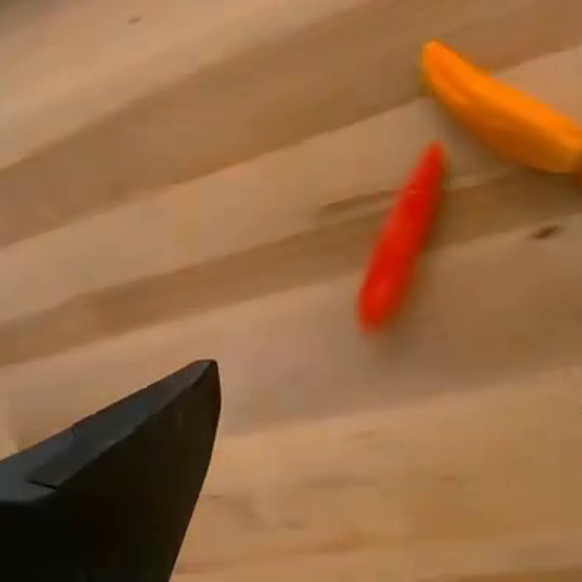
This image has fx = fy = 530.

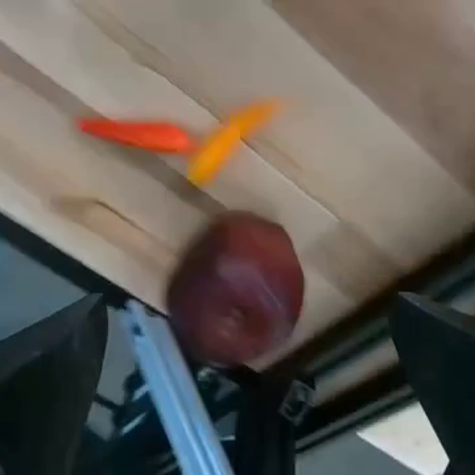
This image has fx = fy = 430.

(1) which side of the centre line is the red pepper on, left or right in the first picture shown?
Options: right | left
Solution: right
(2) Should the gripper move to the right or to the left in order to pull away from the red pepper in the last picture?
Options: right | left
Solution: right
